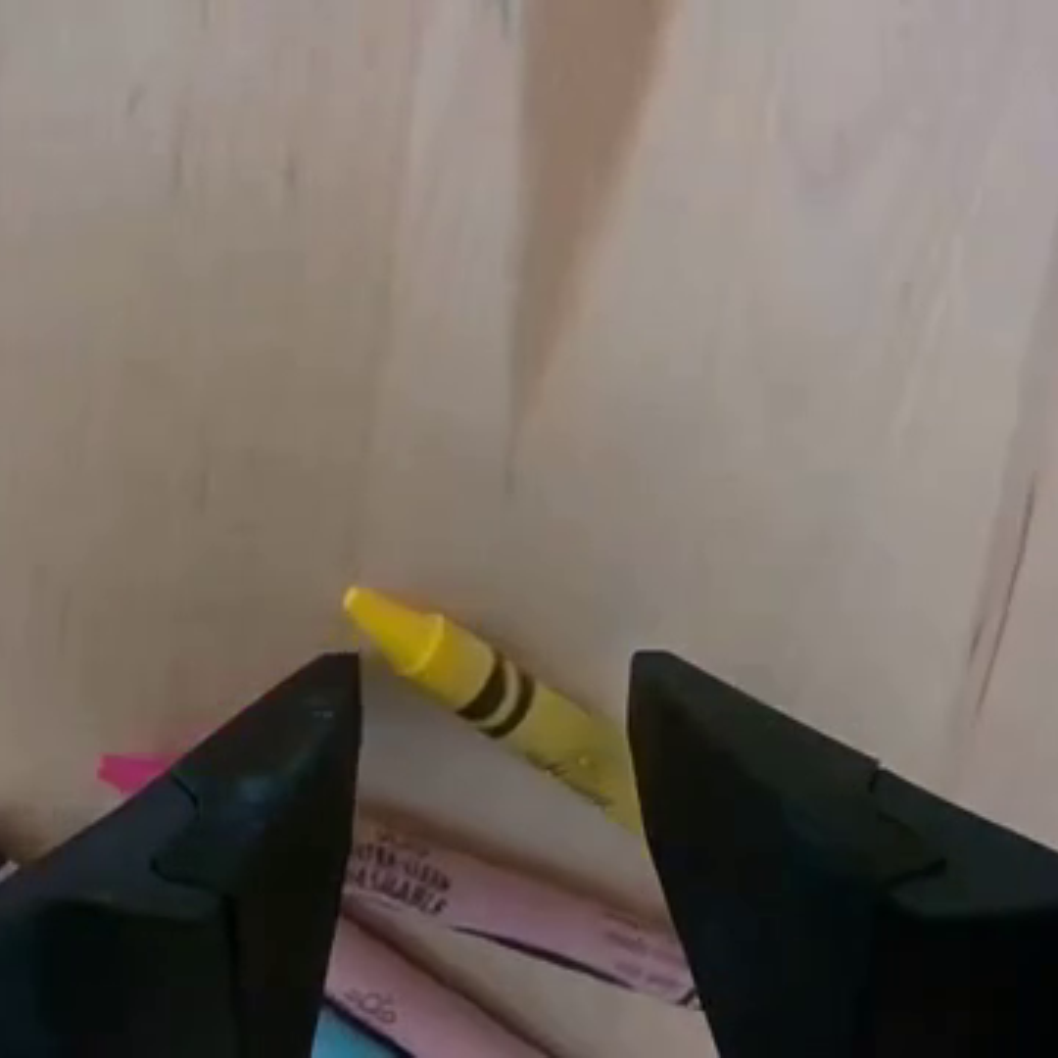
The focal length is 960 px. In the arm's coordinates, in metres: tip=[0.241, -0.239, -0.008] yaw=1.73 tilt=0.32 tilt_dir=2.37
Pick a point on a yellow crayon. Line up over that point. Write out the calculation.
Yellow crayon: at (565, 739)
Where the gripper would land: (486, 690)
Gap right in the image ≈ 0.011 m
Gap up in the image ≈ -0.008 m
Image right, in the arm's axes = (cos(yaw), sin(yaw)) = (cos(1.73), sin(1.73)) = (-0.159, 0.987)
Image up, in the arm's axes = (-sin(yaw), cos(yaw)) = (-0.987, -0.159)
Move = gap right · image right + gap up · image up = 0.011 · (-0.159, 0.987) + (-0.008) · (-0.987, -0.159) = (0.006, 0.012) m
New position = tip + move = (0.241, -0.239) + (0.006, 0.012) = (0.247, -0.227) m
Length of the move = √(0.006² + 0.012²) = 0.013 m
Lined up already (within 0.02 m)? 0.013 < 0.02, so yes
